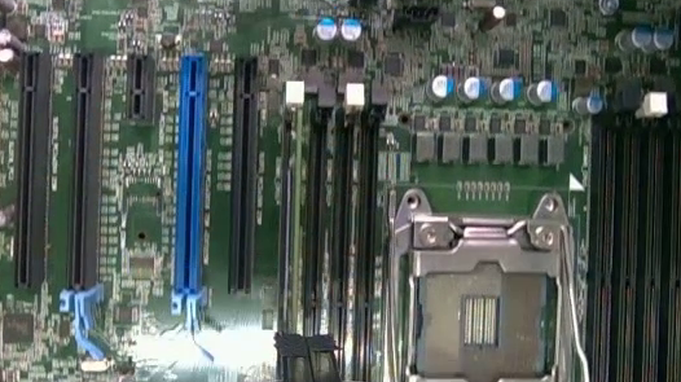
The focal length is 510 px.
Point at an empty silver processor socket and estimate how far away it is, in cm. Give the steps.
Pixel: (487, 316)
Edges: (388, 306), (578, 314)
Span in the image = √((578 − 388)² + (314 − 306)²) = 190 px
Physical span ≈ 7.7 cm
Depth = focal length × physical span / span in the image = 510 × 7.7 / 190 = 20.7 cm
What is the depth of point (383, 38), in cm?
20.3
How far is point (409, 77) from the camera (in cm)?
20.3
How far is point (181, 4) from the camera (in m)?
0.202
